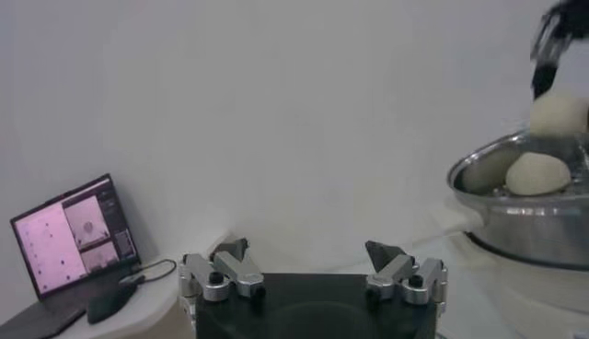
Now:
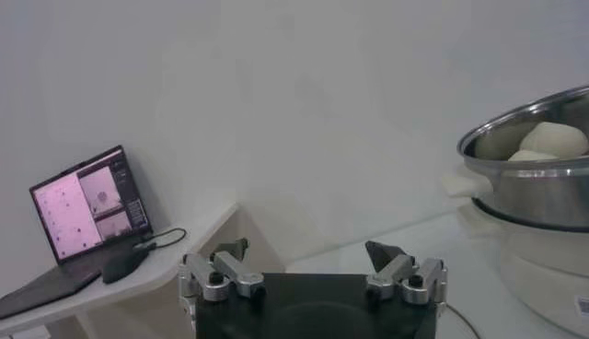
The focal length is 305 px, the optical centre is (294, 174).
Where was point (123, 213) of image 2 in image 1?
[110, 243]
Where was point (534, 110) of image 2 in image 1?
[517, 140]
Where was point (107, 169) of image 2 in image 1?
[94, 198]
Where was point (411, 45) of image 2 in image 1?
[397, 76]
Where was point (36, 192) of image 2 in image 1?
[17, 222]
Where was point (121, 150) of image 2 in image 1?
[109, 179]
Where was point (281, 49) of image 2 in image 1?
[270, 79]
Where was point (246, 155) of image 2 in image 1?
[237, 183]
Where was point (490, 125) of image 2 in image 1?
[476, 155]
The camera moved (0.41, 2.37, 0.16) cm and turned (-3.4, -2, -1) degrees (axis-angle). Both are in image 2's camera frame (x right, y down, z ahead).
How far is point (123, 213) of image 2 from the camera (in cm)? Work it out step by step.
Match in image 1: (110, 243)
Lens distortion: small
With the camera's turn undone = (110, 243) rotated by (3.4, 2, 1) degrees = (125, 220)
Parallax in y = 220 − 213 = 7 px, too small to triangulate
Estimated depth ≈ 86.5 cm
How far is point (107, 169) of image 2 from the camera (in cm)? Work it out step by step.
Match in image 1: (94, 198)
Lens distortion: small
With the camera's turn undone = (94, 198) rotated by (3.4, 2, 1) degrees = (109, 176)
Parallax in y = 176 − 169 = 7 px, too small to triangulate
Estimated depth ≈ 86.5 cm
